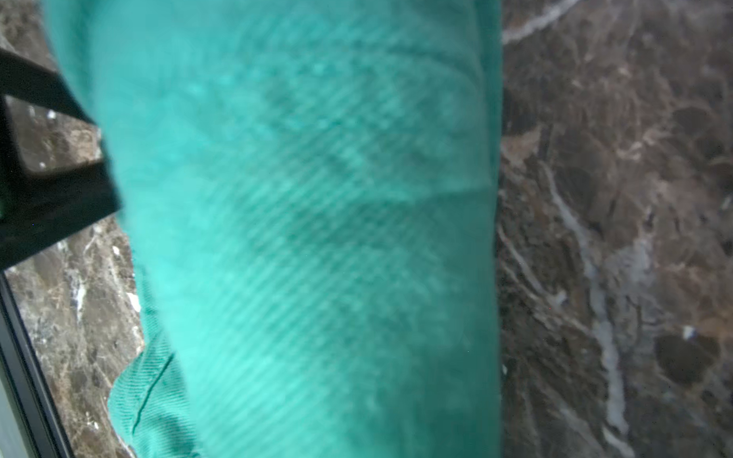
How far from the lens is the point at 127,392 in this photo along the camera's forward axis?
0.14 m

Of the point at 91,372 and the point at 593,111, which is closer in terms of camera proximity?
the point at 593,111

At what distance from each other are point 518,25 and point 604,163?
0.184ft

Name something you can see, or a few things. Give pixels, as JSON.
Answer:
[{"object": "pants", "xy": [310, 236]}]

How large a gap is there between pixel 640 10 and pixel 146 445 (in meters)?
0.28

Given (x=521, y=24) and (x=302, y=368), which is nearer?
(x=302, y=368)

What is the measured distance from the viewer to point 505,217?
10.6 cm

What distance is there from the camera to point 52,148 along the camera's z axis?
197 mm

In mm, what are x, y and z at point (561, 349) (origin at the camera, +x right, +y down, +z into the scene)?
(71, 41, 100)

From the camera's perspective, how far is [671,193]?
0.09 meters

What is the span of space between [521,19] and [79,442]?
1.246ft

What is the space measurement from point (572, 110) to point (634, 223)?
0.04 meters

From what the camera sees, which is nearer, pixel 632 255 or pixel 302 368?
pixel 302 368

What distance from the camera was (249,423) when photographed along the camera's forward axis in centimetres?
6.3

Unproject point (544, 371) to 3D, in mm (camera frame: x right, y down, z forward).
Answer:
(66, 50, 102)

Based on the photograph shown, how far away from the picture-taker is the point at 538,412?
0.10 m

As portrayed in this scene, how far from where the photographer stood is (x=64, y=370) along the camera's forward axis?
0.670ft

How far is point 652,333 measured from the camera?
9.1cm
